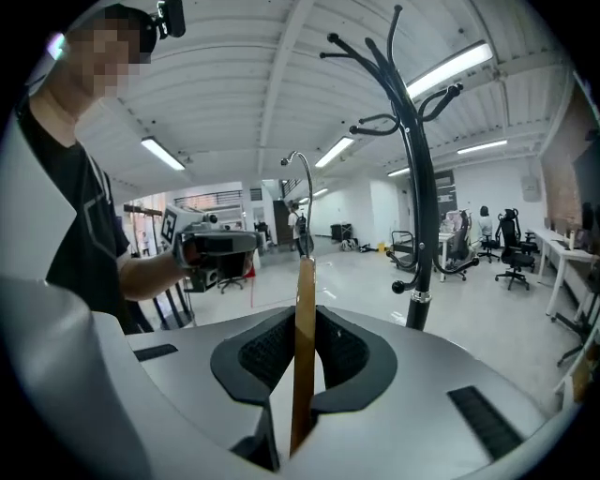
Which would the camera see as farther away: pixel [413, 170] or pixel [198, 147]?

Pixel [198, 147].

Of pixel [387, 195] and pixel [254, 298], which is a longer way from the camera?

Pixel [387, 195].

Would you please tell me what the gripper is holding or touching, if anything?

The gripper is holding a wooden hanger with a metal hook, seen edge-on between its black jaws.

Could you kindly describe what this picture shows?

A fisheye view of a bright, white-walled office shows a gripper holding a wooden hanger near a black coat stand, with a person in a dark shirt at the left and office chairs and desks in the background.

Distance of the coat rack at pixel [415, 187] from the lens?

About 0.24 m.

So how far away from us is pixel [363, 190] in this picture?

About 4.34 m.

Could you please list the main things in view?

Coat stand, hanger, person, office chairs, desks, ceiling lights

